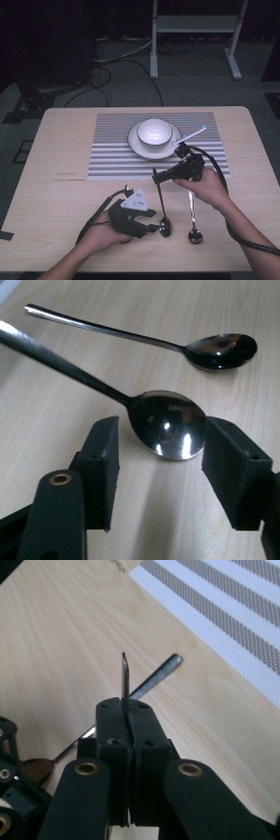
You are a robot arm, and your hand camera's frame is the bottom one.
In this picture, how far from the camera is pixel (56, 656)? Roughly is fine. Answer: 29 cm
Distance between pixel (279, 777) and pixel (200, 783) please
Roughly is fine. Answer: 12 cm
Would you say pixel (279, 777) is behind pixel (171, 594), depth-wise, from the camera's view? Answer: no
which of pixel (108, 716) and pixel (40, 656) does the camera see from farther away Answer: pixel (40, 656)
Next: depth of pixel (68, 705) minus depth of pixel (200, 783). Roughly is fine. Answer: 19 cm
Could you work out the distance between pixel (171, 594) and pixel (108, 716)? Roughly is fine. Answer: 19 cm
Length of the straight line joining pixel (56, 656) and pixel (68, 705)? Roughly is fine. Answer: 7 cm
